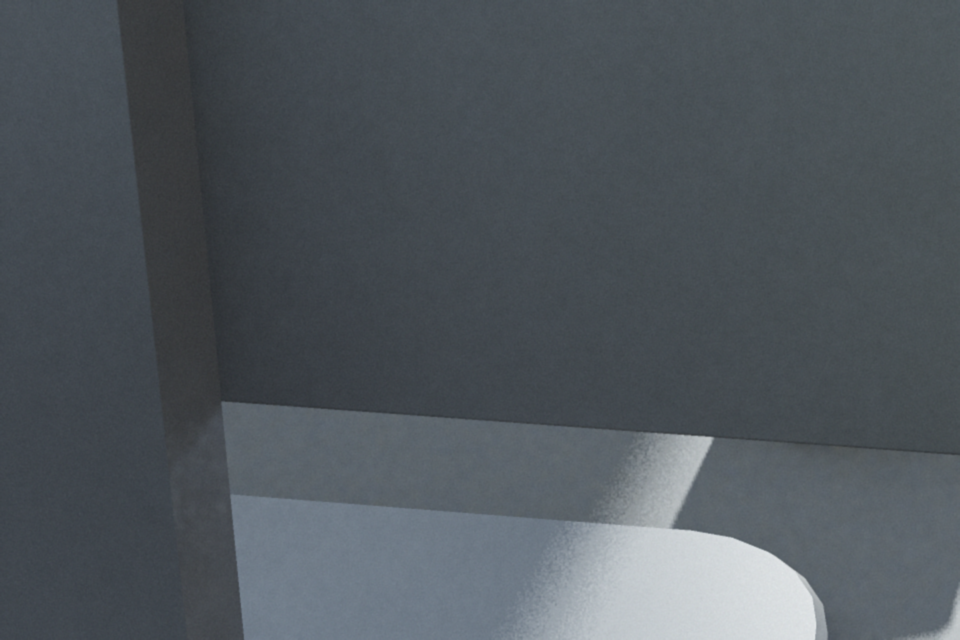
(1) what is distance of the spot at pixel column 229, row 410 to the camera
Answer in a sentence.
Solution: That's 52.4 cm.
(2) how far away is the spot at pixel column 100, row 278 from the camera in this shot
Tell me briefly.
Solution: Roughly 32.3 cm.
(3) Range to the spot at pixel column 762, row 59? Tell me briefly.
Solution: Close to 32.1 cm.
(4) Estimate depth: the spot at pixel column 523, row 598. Tell me briefly.
Solution: About 45.3 cm.
(5) How far is the spot at pixel column 821, row 58 from where the picture was taken? Tell me briefly.
Solution: 32.0 cm or so.
